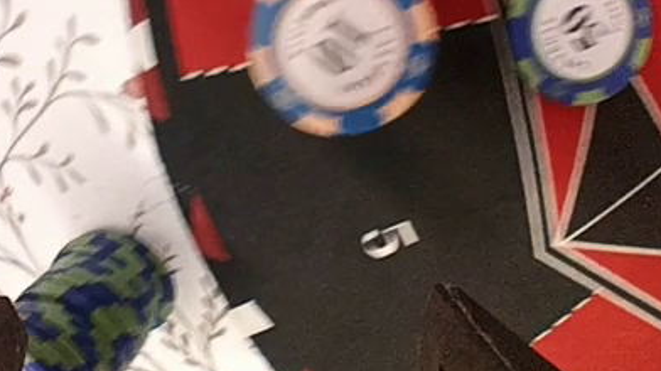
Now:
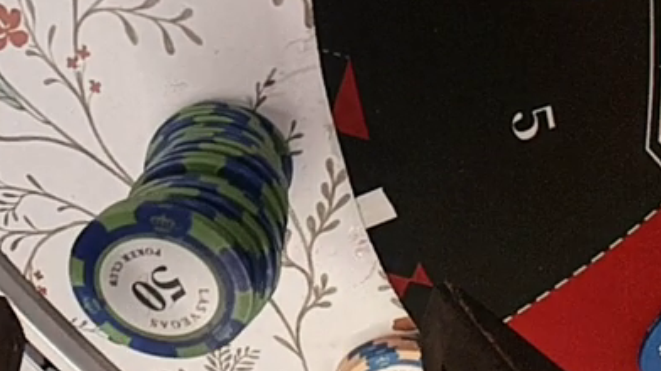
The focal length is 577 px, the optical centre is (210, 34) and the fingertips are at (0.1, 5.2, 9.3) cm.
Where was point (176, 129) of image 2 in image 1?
[73, 254]
